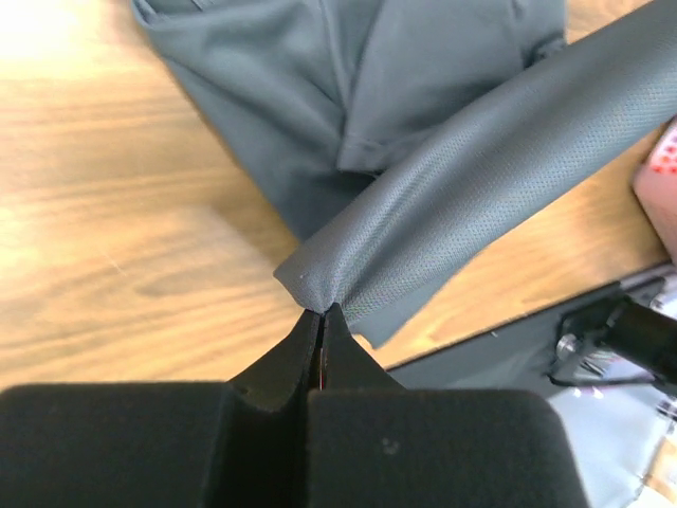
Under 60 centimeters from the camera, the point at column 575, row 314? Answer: yes
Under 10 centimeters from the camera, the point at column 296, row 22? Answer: no
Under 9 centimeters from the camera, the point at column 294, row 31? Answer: no
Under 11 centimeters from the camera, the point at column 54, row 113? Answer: no
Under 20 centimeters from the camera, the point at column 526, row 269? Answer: no
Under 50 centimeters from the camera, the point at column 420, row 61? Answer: yes
